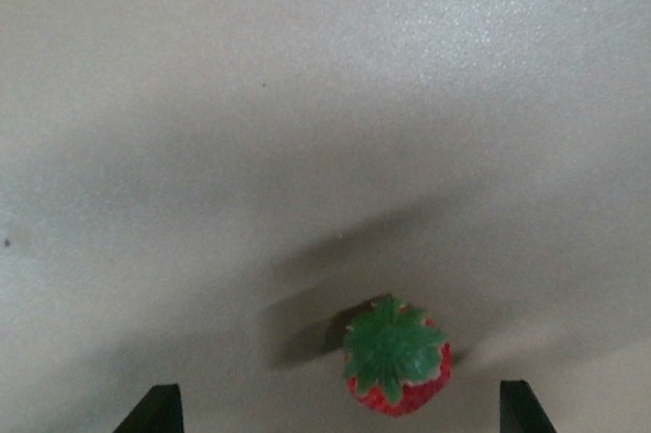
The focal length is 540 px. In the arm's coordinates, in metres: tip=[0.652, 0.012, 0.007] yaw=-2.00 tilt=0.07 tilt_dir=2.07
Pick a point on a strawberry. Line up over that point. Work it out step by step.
Strawberry: pixel (397, 354)
Spot straight below the gripper: (346, 373)
Offset right in the picture ≈ 0.017 m
Offset up in the picture ≈ 0.018 m
Picture right, in the arm's axes = (cos(yaw), sin(yaw)) = (cos(-2.00), sin(-2.00)) = (-0.416, -0.909)
Picture up, in the arm's axes = (-sin(yaw), cos(yaw)) = (0.909, -0.416)
Move = offset right × picture right + offset up × picture up = 0.017 × (-0.416, -0.909) + 0.018 × (0.909, -0.416) = (0.009, -0.023) m
Goal = tip + move = (0.652, 0.012) + (0.009, -0.023) = (0.661, -0.011) m
Length of the move = √(0.009² + (-0.023)²) = 0.025 m
Lined up before moving (within 0.02 m)? 0.025 ≥ 0.02, so no
